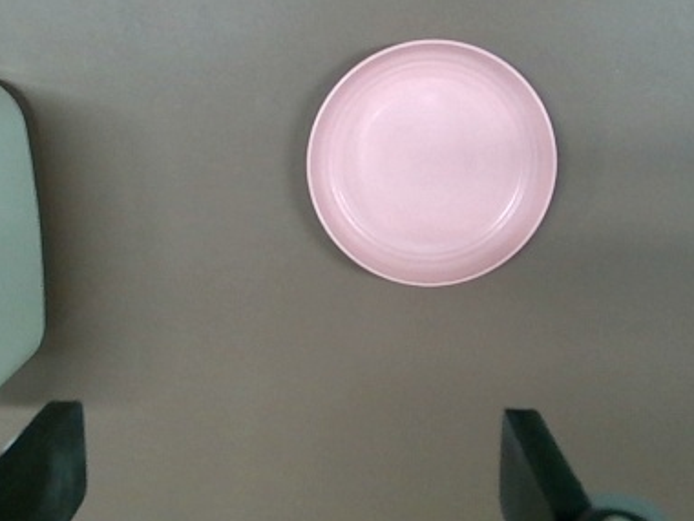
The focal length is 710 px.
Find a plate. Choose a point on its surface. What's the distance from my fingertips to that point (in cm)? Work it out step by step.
Where the fingertips would meet: at (293, 447), depth ~ 16.4 cm
Plate: at (431, 145), depth ~ 58.5 cm
Ahead = object depth - fingertip depth = 58.5 - 16.4 = 42.1 cm
Right of the fingertips ~ 8.8 cm
Down from the fingertips ~ -9.1 cm
Straight-line distance = sqrt(ahead**2 + right**2 + down**2) = sqrt(42.1**2 + 8.8**2 + (-9.1)**2) = 44.0 cm
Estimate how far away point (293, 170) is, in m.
0.592
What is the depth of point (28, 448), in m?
0.128
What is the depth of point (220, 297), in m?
0.609
